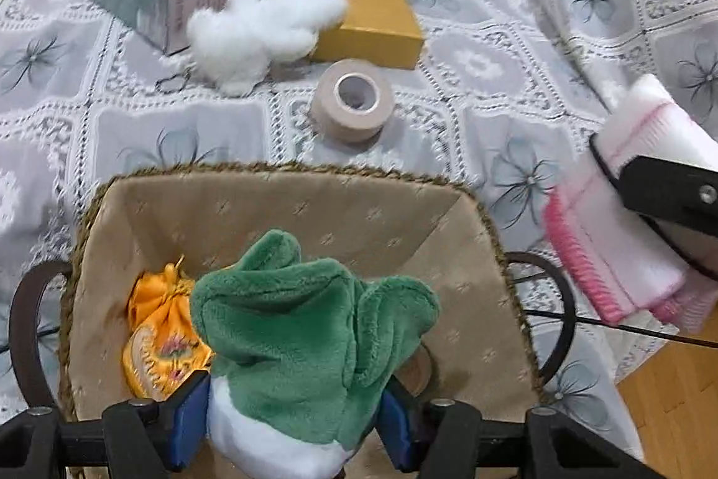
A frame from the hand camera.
For the orange embroidered pouch to end up at the green-and-white plush toy, does it shift right or left?
Right
I need the lined wicker basket at pixel (291,191) at the orange embroidered pouch. Do I move it left or right in the picture?
Left
Is the 0.13 m finger gap too small to fit the green-and-white plush toy? (Y/N)
N
in this photo, which way does the orange embroidered pouch have to slide to end up at the mustard-yellow box at pixel (372,23): right or left?
Right
Would carrying the lined wicker basket at pixel (291,191) to the green-and-white plush toy move it farther from the camera or closer to the camera?
Closer
